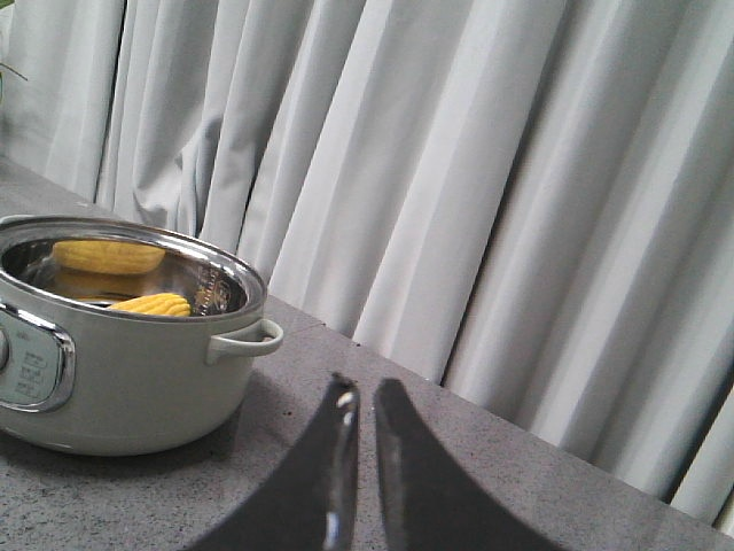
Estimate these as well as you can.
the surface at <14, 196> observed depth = 102.1 cm
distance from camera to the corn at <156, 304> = 54.5 cm
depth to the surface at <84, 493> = 41.5 cm
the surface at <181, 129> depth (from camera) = 104.8 cm
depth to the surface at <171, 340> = 42.2 cm
